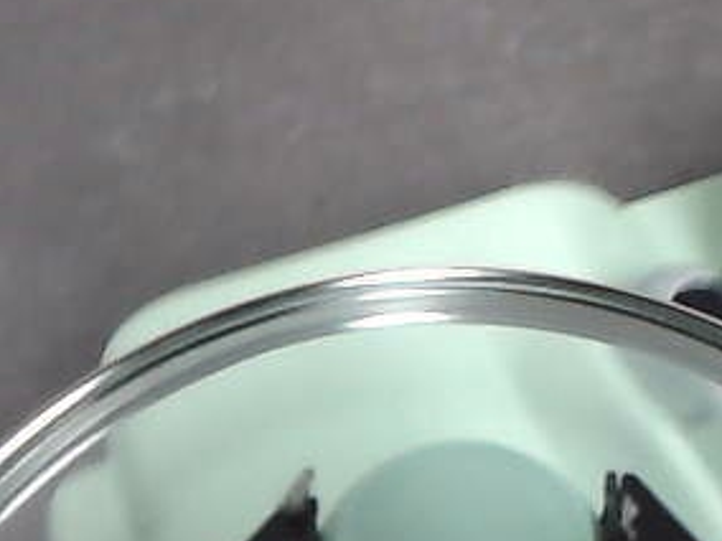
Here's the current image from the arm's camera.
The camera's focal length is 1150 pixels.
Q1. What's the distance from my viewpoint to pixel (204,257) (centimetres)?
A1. 44.7

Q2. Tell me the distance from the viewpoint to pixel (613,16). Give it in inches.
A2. 20.9

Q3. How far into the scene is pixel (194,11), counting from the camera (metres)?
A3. 0.533

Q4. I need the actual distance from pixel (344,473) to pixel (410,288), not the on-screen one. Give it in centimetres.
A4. 3.1

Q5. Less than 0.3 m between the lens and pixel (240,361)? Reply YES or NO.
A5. YES

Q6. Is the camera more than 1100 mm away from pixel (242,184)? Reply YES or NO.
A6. NO

